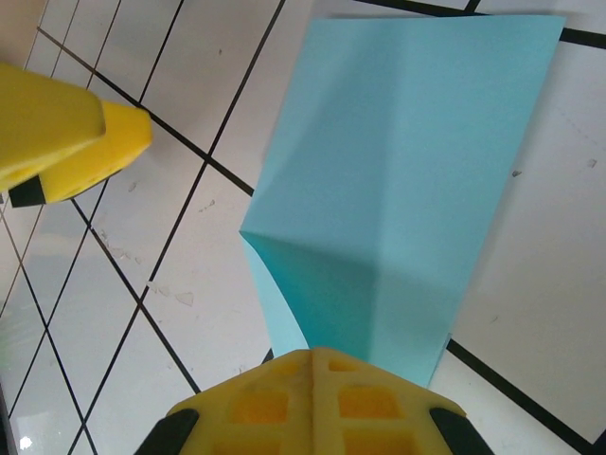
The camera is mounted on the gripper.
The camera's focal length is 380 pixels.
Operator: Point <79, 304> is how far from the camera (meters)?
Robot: 0.280
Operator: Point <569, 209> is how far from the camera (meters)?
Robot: 0.107
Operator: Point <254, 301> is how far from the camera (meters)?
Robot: 0.175
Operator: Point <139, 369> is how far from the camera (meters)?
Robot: 0.222
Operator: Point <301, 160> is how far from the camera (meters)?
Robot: 0.169
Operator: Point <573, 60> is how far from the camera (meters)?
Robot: 0.111
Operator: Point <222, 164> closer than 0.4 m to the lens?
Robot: Yes
